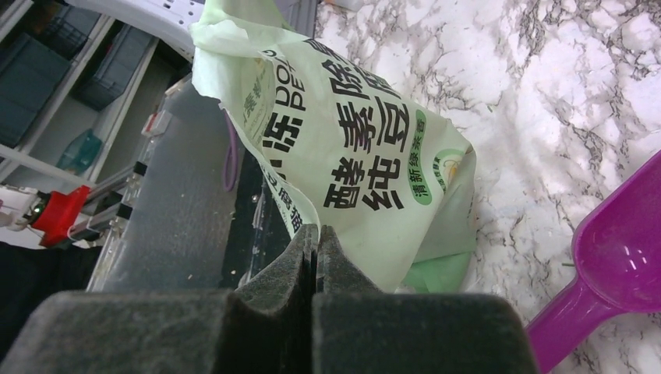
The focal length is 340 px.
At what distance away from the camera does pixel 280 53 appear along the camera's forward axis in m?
0.14

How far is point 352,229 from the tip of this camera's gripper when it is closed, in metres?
0.02

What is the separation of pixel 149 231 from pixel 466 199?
24.85 inches

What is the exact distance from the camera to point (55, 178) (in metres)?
1.73

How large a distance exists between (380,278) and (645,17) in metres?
0.33

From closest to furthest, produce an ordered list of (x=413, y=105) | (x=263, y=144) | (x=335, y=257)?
(x=335, y=257) → (x=263, y=144) → (x=413, y=105)

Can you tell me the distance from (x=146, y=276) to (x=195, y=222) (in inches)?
5.54

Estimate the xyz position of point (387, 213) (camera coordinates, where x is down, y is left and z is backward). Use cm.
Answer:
(1.3, -2.9, -17.6)

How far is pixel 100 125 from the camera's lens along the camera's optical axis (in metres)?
2.12

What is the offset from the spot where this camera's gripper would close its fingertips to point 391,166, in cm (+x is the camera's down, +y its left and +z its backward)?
(-3.1, -3.7, -3.1)

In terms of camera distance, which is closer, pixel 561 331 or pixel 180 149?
pixel 561 331

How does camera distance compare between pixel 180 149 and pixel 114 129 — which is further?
pixel 114 129

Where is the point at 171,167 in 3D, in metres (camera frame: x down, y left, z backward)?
(-0.048, 0.350, -0.734)

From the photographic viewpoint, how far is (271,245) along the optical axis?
17.08 inches

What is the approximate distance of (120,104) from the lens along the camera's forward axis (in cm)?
213.2

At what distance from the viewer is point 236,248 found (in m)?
0.47

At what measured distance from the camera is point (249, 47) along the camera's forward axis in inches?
5.24

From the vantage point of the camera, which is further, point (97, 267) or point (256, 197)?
point (97, 267)

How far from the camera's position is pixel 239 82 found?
5.20 inches

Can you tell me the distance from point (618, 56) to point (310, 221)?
308 mm

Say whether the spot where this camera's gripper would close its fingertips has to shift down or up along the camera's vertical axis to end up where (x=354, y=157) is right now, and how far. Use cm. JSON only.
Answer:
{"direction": "up", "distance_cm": 3.4}

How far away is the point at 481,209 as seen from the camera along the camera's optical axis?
0.29 metres

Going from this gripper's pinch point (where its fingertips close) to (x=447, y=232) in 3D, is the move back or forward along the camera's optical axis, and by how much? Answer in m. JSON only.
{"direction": "forward", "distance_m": 0.087}

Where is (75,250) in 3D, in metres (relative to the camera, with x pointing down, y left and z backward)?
(0.169, 0.708, -0.920)

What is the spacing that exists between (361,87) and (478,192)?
0.18 metres

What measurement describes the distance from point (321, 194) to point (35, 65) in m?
2.34

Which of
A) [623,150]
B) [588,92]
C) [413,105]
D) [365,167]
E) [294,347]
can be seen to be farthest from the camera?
[588,92]
